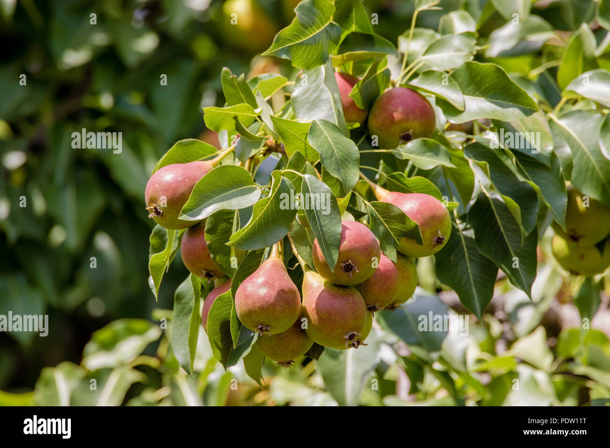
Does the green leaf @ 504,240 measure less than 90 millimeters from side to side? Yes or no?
yes
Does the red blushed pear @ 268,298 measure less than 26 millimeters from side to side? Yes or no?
no
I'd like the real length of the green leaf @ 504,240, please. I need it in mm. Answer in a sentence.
The actual length of the green leaf @ 504,240 is close to 104 millimeters.
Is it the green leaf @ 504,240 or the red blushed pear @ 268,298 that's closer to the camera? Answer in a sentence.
Weighing the green leaf @ 504,240 against the red blushed pear @ 268,298 for camera distance, the nearer is the red blushed pear.
